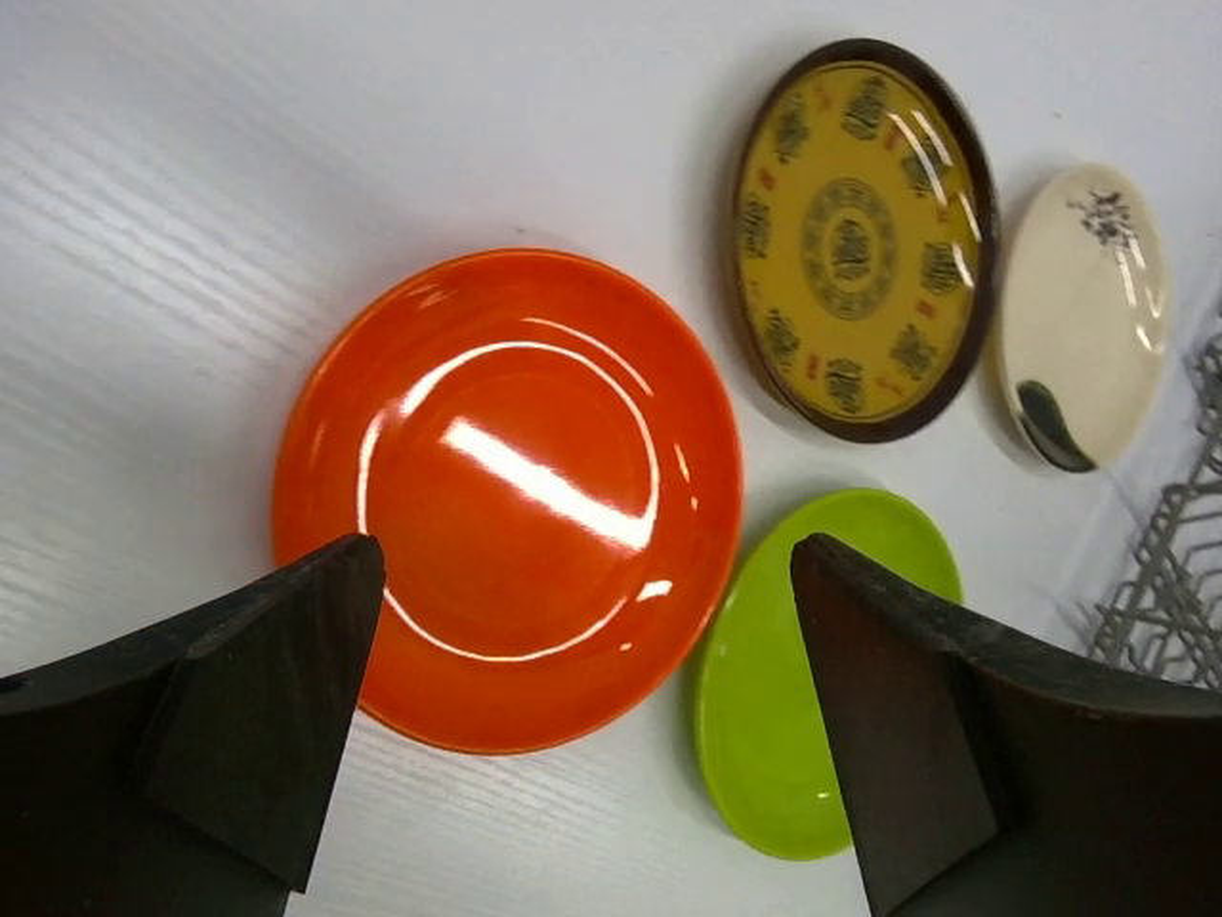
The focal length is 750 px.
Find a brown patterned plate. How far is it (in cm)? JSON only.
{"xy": [860, 237], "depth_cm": 29.5}
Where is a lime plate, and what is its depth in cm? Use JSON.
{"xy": [760, 688], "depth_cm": 28.5}
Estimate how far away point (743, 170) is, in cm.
25.3
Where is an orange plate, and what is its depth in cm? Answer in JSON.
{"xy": [506, 497], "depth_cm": 22.7}
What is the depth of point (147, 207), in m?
0.18
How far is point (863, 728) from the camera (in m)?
0.11
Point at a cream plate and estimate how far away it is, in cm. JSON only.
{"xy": [1087, 316], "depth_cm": 38.4}
